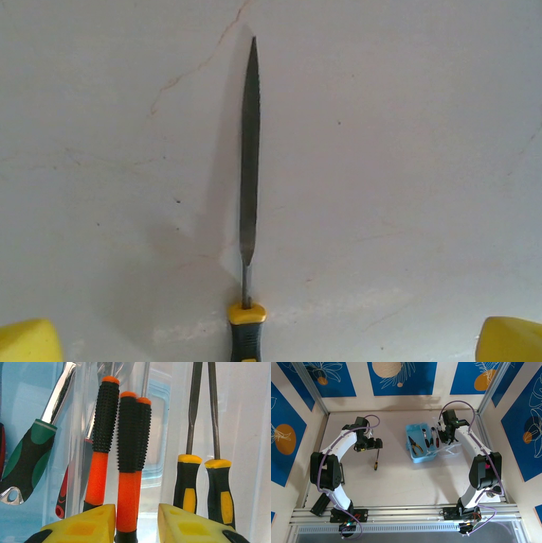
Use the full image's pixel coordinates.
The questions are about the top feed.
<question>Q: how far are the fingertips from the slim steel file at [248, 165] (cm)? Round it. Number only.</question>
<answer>9</answer>
